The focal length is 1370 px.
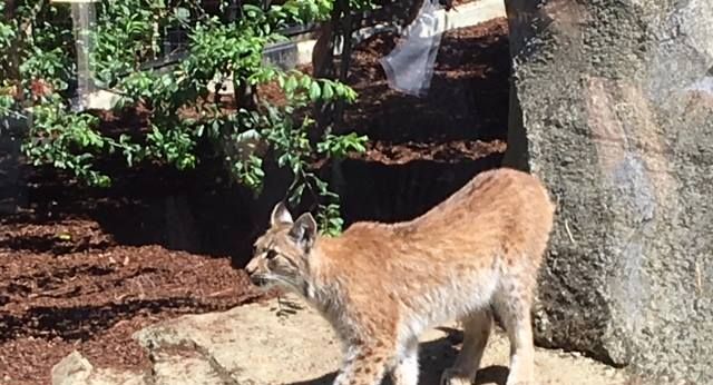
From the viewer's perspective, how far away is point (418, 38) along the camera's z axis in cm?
966

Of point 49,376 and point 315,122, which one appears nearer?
point 49,376

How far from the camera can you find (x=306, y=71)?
9922mm

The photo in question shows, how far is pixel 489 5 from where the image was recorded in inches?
528

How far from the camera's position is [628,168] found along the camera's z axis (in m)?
6.53

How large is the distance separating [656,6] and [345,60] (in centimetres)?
275

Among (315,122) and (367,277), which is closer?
(367,277)

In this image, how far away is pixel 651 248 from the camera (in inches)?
256

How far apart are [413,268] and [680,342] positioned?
1.32 m

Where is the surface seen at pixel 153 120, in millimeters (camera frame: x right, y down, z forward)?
(-1071, -378, 7227)

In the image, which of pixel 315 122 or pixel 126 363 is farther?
pixel 315 122

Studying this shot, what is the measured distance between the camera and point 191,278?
8.25 metres

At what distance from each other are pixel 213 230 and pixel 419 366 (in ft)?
8.32

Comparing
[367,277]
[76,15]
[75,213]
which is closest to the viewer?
[367,277]

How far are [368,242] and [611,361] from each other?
4.30 ft

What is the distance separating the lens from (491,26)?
12.9 m

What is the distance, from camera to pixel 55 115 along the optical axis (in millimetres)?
7145

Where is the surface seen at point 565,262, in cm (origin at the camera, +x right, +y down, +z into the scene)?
(101, 34, 665)

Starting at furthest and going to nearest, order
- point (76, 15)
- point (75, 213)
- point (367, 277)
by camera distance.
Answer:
point (75, 213)
point (76, 15)
point (367, 277)

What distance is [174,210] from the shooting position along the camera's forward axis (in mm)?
9242

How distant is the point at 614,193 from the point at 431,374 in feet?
4.14

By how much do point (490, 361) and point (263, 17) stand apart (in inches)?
80.6

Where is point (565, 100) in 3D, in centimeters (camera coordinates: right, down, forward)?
(101, -45, 666)
